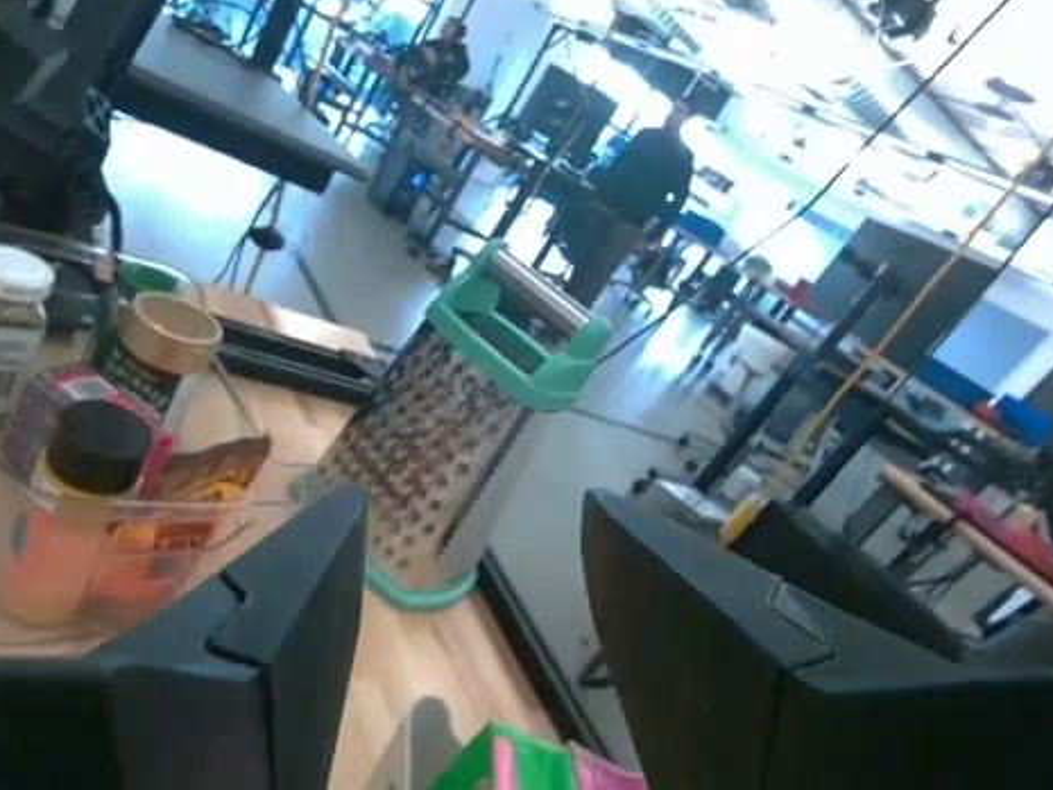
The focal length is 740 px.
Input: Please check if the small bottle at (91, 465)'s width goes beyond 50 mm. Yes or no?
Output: No
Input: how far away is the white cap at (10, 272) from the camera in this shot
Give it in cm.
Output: Around 42.0 cm
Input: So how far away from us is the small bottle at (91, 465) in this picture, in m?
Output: Around 0.328 m
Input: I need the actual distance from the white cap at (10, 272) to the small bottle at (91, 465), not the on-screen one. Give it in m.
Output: Around 0.163 m
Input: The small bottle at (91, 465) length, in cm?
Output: Around 11.8 cm
